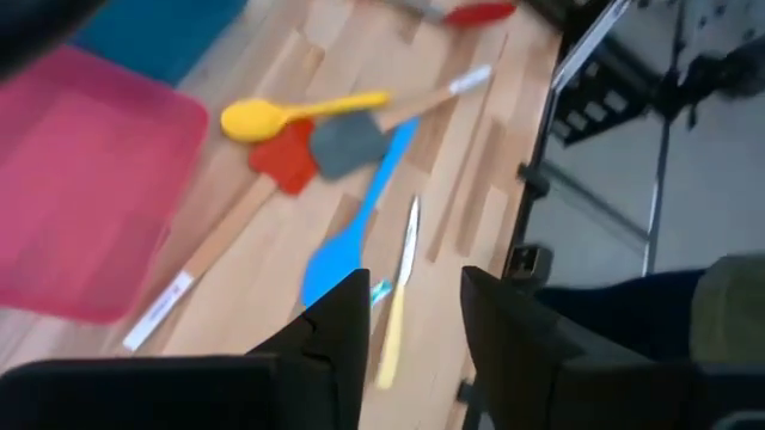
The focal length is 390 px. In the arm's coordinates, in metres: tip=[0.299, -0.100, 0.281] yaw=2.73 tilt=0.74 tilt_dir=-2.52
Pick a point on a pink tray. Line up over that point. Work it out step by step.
Pink tray: at (102, 131)
Going straight down, the gripper lands at: (267, 313)
Offset right in the picture ≈ -0.158 m
Offset up in the picture ≈ 0.156 m
Picture right, in the arm's axes = (cos(yaw), sin(yaw)) = (cos(2.73), sin(2.73)) = (-0.916, 0.400)
Picture up, in the arm's axes = (-sin(yaw), cos(yaw)) = (-0.400, -0.916)
Move = offset right · picture right + offset up · picture up = -0.158 · (-0.916, 0.400) + 0.156 · (-0.400, -0.916) = (0.082, -0.206) m
Goal = tip + move = (0.299, -0.100) + (0.082, -0.206) = (0.381, -0.306) m
Length of the move = √(0.082² + (-0.206)²) = 0.222 m
Lined up before the move (within 0.02 m)? 0.222 ≥ 0.02, so no
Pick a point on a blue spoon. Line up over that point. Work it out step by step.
Blue spoon: at (336, 260)
Going straight down, the gripper lands at: (267, 313)
Offset right in the picture ≈ 0.066 m
Offset up in the picture ≈ 0.055 m
Picture right, in the arm's axes = (cos(yaw), sin(yaw)) = (cos(2.73), sin(2.73)) = (-0.916, 0.400)
Picture up, in the arm's axes = (-sin(yaw), cos(yaw)) = (-0.400, -0.916)
Move = offset right · picture right + offset up · picture up = 0.066 · (-0.916, 0.400) + 0.055 · (-0.400, -0.916) = (-0.082, -0.024) m
Goal = tip + move = (0.299, -0.100) + (-0.082, -0.024) = (0.217, -0.124) m
Length of the move = √((-0.082)² + (-0.024)²) = 0.085 m
Lined up before the move (within 0.02 m)? 0.085 ≥ 0.02, so no
